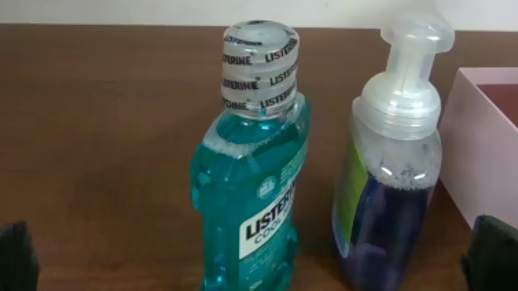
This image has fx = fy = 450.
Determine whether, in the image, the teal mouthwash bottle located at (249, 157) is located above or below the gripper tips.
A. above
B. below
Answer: A
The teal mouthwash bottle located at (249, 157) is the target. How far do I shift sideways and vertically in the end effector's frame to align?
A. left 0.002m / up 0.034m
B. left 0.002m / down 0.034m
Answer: B
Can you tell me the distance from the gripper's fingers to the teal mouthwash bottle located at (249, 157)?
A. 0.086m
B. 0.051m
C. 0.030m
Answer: A
